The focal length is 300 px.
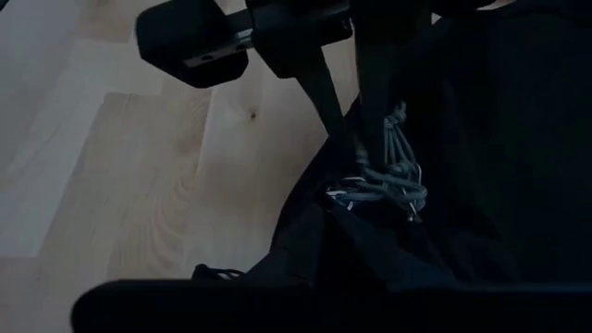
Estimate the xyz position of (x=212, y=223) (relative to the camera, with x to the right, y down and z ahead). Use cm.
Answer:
(-5.9, 3.8, 20.8)

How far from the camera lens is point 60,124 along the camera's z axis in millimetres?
230

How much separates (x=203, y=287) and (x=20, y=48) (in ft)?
1.13

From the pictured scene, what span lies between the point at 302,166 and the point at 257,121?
0.06 metres

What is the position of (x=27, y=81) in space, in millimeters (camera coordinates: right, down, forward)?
(-222, -71, 245)

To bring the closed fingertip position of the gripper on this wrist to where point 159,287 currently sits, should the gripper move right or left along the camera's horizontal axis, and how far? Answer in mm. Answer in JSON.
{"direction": "left", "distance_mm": 27}

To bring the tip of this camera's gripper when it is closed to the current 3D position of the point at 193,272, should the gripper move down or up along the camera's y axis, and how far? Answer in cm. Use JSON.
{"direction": "down", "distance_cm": 4.8}

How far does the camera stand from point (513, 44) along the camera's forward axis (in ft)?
0.97

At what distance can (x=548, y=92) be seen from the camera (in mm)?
271

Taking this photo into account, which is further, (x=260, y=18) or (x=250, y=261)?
(x=250, y=261)

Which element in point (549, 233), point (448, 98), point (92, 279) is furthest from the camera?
point (448, 98)

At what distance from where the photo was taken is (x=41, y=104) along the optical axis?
0.777 feet

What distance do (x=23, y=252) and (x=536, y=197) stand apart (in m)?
0.36

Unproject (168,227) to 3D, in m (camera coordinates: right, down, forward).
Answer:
(-0.087, 0.040, 0.203)

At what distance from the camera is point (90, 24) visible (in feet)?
0.94

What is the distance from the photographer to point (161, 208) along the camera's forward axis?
209 millimetres

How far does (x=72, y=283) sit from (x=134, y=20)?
0.24 metres

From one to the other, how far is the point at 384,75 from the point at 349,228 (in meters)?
0.09

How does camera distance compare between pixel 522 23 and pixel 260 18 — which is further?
pixel 522 23

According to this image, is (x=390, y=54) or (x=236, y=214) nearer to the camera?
(x=390, y=54)

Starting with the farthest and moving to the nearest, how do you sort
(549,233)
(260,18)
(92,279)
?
(549,233) > (92,279) > (260,18)

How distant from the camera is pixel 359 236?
78mm

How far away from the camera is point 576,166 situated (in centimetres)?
23.9

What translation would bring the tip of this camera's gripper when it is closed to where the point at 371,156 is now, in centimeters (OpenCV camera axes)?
(2.8, -2.4, 4.7)

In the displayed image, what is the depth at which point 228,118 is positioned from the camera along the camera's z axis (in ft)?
0.83

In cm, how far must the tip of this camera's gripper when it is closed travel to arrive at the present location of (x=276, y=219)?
11.0

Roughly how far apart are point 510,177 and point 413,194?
0.13 meters
